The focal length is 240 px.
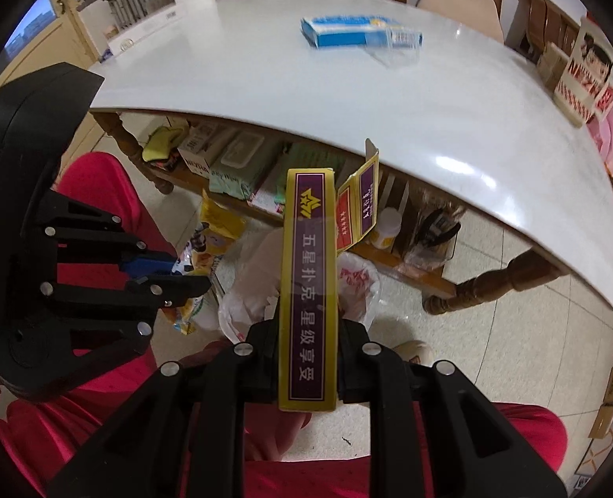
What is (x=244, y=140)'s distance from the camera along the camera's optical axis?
18.48 inches

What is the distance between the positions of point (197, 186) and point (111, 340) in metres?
0.53

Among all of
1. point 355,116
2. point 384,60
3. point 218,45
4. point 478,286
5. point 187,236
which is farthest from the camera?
point 187,236

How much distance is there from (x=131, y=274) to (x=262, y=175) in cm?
41.3

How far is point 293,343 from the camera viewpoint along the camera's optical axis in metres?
0.07

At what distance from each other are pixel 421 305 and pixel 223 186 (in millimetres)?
561

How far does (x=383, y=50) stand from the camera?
0.511ft

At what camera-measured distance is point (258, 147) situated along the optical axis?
0.47 m

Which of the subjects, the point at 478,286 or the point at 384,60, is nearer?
the point at 384,60

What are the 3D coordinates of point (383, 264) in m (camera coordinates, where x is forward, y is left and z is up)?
(0.449, -0.146, -0.029)

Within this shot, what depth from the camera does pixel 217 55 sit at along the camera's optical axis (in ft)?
0.57

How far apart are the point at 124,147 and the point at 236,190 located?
0.39m

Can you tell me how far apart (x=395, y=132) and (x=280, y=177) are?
0.35 meters

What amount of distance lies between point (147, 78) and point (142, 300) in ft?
0.83

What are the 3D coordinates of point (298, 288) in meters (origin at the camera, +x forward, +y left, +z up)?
(0.077, 0.002, -0.012)

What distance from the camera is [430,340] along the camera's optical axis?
54.6 centimetres

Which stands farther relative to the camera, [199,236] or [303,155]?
[303,155]

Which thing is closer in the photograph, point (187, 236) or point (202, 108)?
point (202, 108)

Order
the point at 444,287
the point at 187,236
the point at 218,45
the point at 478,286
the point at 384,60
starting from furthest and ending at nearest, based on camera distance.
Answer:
the point at 187,236
the point at 444,287
the point at 478,286
the point at 218,45
the point at 384,60

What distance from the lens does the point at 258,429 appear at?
0.27 m

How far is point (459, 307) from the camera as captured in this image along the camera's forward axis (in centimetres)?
41.8

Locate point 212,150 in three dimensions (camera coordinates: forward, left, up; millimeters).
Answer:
(452, 196, 205)

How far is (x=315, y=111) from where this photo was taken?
133 mm
